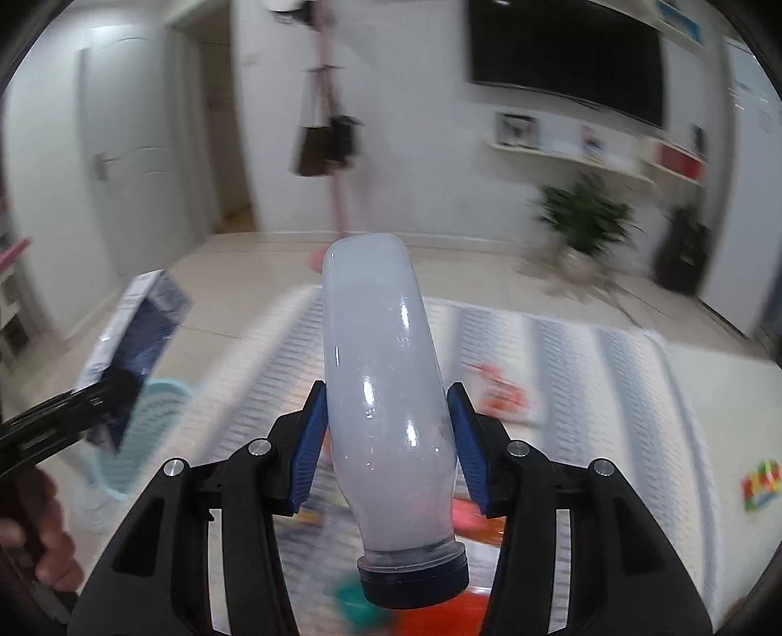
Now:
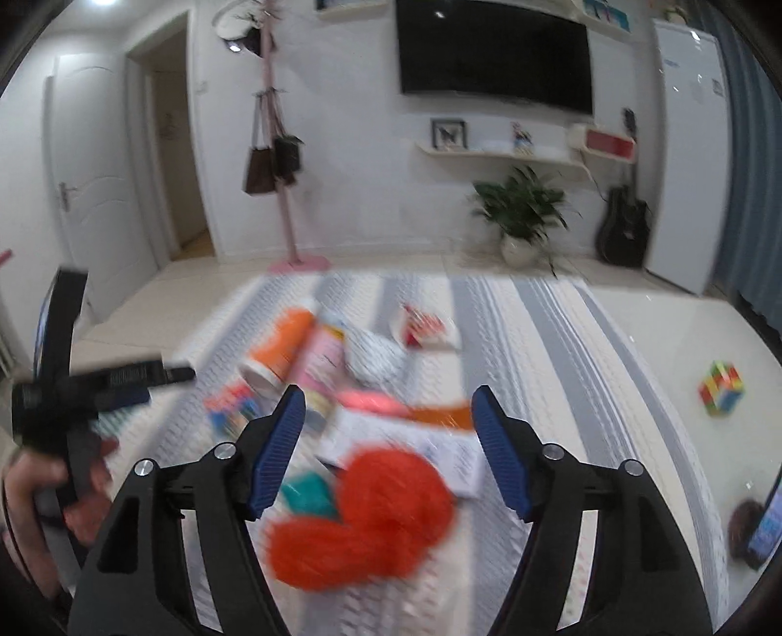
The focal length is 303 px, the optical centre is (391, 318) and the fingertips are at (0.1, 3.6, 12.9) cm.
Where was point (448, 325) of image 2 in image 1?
[531, 396]
